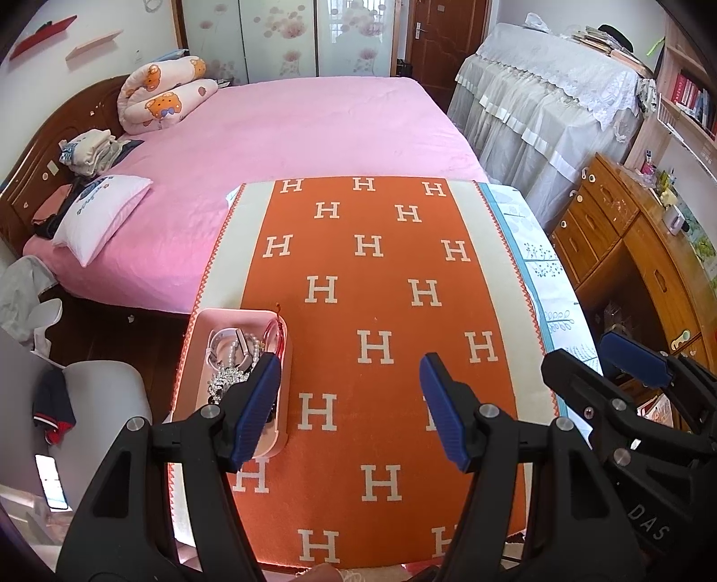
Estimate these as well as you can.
> the depth at pixel (129,404)? Give it in centimeters.
44.4 cm.
> I need to know: is pixel (412,476) over 52 cm from the camera?
Nope.
> Find how much deeper pixel (493,215) is than pixel (202,318) in this image. Give it in centimeters.
18.6 cm.
> Is pixel (164,172) out past 50 cm from the camera?
Yep.
> Give me the depth of pixel (461,457). Give it in centimeters.
6.6 cm.
